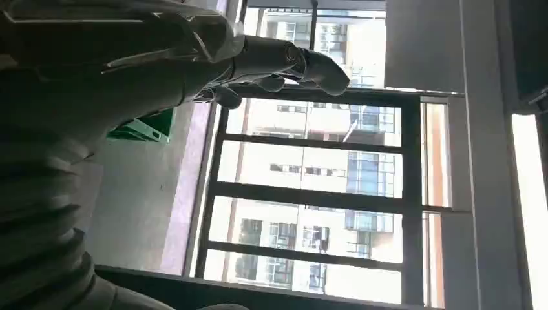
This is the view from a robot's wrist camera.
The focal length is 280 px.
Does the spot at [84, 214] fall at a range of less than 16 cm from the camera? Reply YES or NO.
NO
